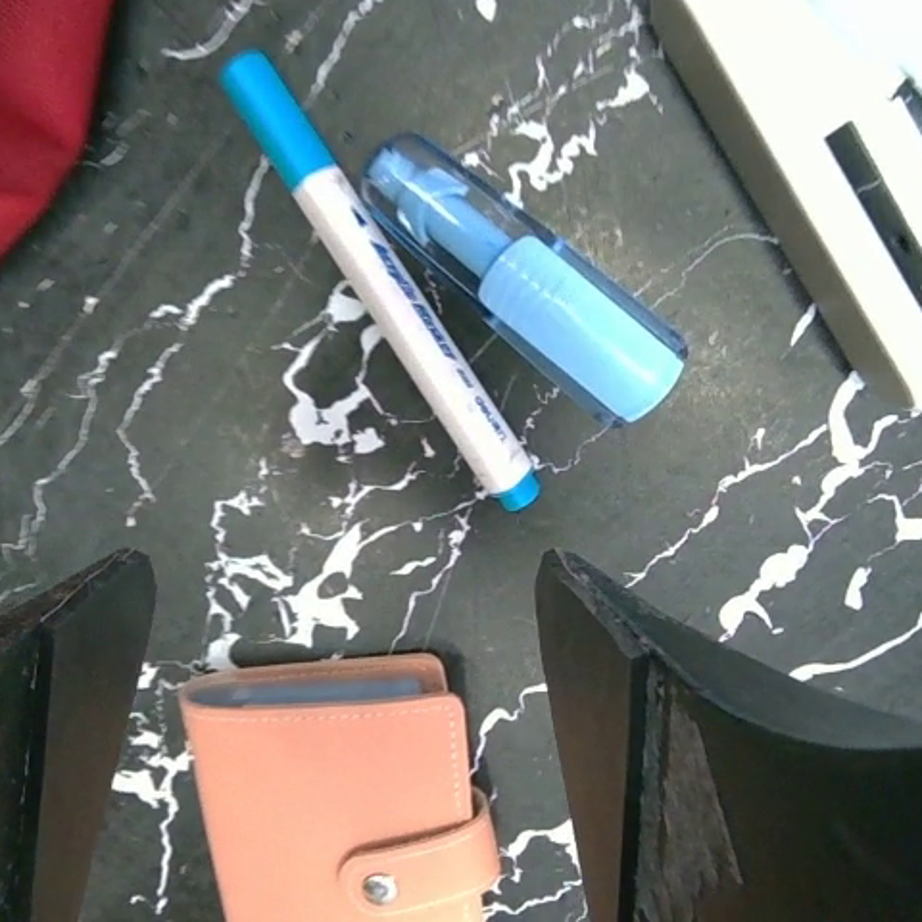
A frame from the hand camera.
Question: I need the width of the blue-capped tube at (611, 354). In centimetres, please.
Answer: 2.3 centimetres

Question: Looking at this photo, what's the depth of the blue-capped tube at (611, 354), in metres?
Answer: 0.183 metres

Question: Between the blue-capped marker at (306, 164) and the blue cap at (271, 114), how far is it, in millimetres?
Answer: 13 millimetres

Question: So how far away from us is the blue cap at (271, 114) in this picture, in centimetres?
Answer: 18.6 centimetres

